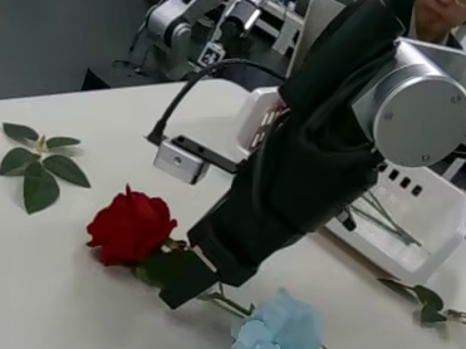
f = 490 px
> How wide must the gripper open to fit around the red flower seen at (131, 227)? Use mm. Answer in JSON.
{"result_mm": 79}
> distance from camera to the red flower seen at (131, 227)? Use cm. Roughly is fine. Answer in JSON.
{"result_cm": 44}
